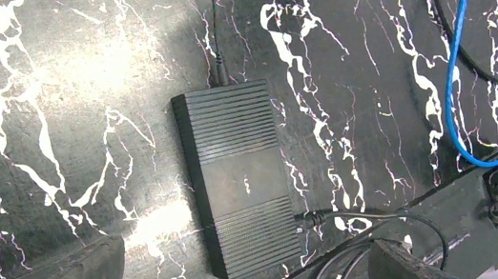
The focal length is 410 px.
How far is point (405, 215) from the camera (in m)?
0.395
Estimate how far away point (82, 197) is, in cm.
27.6
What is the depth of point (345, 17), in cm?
36.2
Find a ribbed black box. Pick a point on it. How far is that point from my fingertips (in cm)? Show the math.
Where the fingertips would meet: at (244, 247), depth: about 14.9 cm
Ribbed black box: at (226, 123), depth: about 29.3 cm
Forward = object depth - fingertip depth = 29.3 - 14.9 = 14.4 cm
Right of the fingertips: about -1.5 cm
Down from the fingertips: about -7.1 cm
Straight-line distance = sqrt(forward^2 + right^2 + down^2) = sqrt(14.4^2 + (-1.5)^2 + (-7.1)^2) = 16.1 cm
